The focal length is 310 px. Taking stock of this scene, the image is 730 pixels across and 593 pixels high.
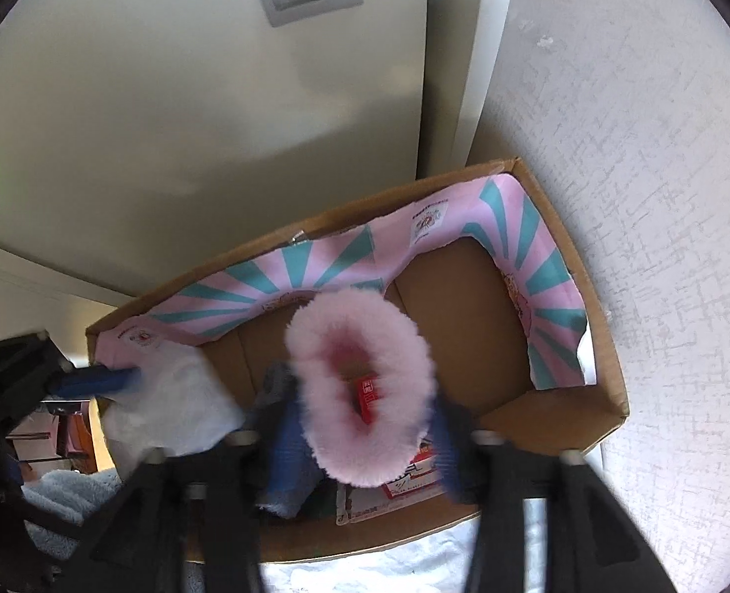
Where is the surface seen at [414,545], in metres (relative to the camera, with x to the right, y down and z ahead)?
(0.044, 0.215, 0.192)

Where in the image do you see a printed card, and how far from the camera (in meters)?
(401, 484), 0.149 meters

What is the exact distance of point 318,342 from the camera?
111 mm

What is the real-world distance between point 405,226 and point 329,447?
0.14 metres

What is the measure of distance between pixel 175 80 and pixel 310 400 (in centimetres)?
20.3

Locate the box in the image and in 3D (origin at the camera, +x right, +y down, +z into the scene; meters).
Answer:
[584,410], at (0.137, 0.070, 0.141)

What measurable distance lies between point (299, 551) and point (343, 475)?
0.290 feet

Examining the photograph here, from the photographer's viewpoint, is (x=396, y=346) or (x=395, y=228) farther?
(x=395, y=228)

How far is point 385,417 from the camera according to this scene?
10.0 cm

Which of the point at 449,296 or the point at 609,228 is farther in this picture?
the point at 449,296

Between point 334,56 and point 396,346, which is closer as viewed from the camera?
point 396,346

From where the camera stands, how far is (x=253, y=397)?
0.725 feet

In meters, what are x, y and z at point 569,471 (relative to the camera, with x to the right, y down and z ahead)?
(0.054, 0.046, 0.056)

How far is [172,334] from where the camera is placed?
0.19 meters

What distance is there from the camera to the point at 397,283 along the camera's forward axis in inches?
9.22

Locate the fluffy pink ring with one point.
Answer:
(359, 390)

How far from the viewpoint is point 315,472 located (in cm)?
16.8

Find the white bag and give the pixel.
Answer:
[174,410]

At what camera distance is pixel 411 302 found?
0.756ft

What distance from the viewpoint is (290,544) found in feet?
0.43

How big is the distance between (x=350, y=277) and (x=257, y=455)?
15.2 centimetres
